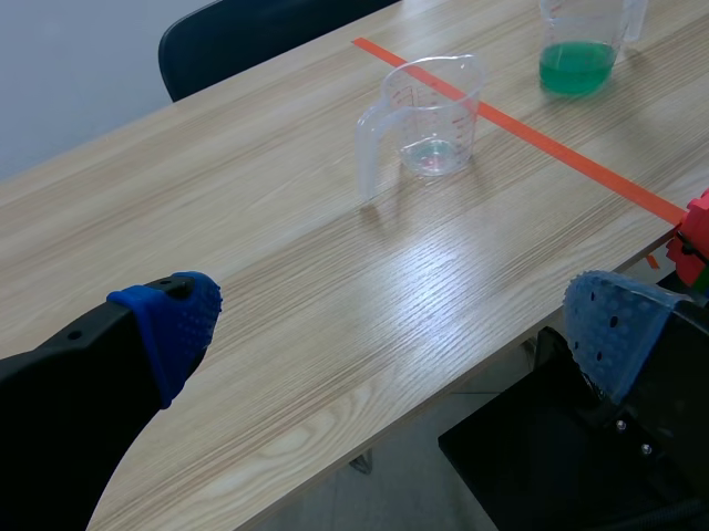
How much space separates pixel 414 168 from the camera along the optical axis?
0.440 m

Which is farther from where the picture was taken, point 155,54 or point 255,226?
point 155,54

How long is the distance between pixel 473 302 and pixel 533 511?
26.3cm

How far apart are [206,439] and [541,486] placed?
35.1 centimetres

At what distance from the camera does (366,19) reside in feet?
2.332

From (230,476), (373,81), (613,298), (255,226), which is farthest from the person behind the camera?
(373,81)

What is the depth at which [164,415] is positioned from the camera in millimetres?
329

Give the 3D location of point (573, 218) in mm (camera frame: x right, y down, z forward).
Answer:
(186, -49, 374)

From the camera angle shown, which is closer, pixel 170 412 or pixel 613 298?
pixel 613 298

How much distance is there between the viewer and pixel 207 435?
1.026ft

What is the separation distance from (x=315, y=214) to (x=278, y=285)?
0.091 m

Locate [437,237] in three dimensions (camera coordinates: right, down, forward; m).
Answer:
(0.071, -0.034, 0.390)

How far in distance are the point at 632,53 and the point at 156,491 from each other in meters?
0.655

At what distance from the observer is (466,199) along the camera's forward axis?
16.20 inches

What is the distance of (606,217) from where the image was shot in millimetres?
368

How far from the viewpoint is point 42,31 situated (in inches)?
29.36

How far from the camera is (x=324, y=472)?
28.6 cm

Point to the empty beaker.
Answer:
(431, 116)
